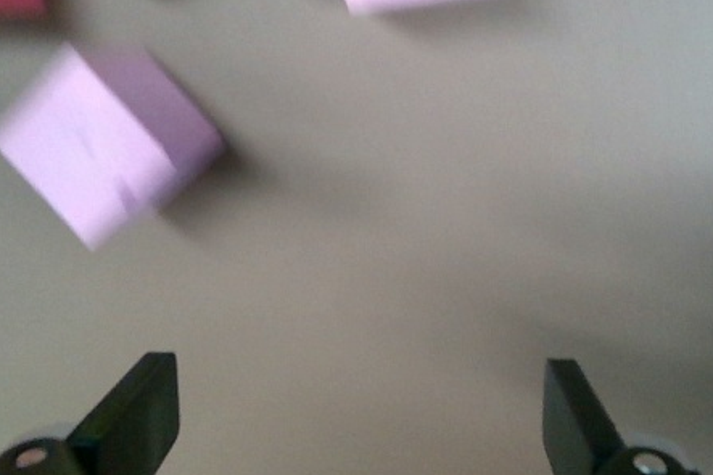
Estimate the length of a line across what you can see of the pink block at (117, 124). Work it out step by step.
Physical size ≈ 8.3 cm
Edge pixels: (41, 195), (169, 76)
Size in the image = √((169 − 41)² + (195 − 76)²) = 175 px
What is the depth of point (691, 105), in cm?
30.2
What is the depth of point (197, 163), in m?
0.330
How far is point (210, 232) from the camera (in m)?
0.339
